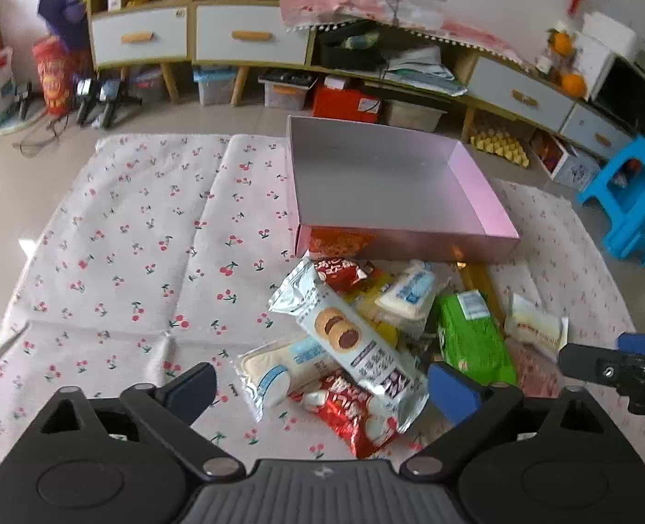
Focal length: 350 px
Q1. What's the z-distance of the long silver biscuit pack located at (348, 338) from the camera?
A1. Its depth is about 22.9 centimeters.

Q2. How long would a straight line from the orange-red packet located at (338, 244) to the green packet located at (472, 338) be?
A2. Roughly 12.8 centimeters.

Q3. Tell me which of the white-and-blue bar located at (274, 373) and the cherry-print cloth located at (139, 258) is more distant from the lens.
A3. The cherry-print cloth is the more distant one.

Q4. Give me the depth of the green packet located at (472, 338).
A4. Roughly 23.0 centimeters from the viewpoint.

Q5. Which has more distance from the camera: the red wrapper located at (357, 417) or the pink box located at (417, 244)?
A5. The pink box, by depth.

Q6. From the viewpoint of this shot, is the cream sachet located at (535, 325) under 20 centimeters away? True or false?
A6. False.

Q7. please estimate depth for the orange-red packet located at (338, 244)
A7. About 27.7 centimeters from the camera.

